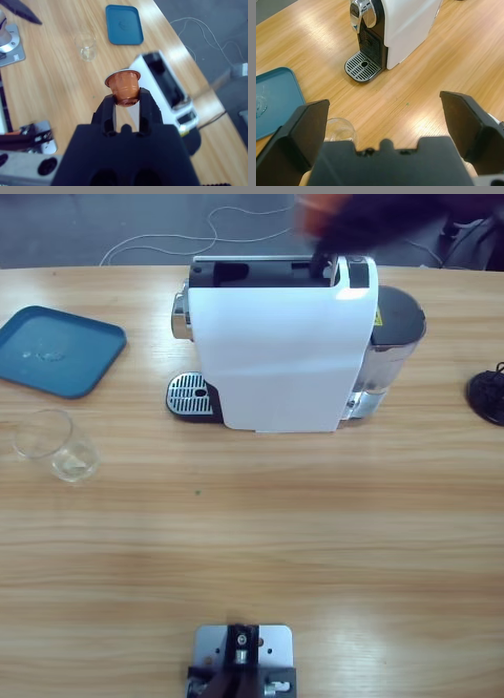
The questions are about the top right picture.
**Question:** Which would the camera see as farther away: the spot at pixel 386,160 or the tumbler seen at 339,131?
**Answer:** the tumbler seen at 339,131

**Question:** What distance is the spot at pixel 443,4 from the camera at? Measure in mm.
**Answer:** 550 millimetres

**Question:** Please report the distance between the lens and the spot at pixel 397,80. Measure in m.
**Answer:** 0.412 metres

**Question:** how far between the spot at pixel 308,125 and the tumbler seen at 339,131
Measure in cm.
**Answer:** 27.6 centimetres

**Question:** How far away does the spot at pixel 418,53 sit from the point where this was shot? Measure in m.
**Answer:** 0.454 metres

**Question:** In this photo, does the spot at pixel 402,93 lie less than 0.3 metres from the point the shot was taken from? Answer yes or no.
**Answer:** no

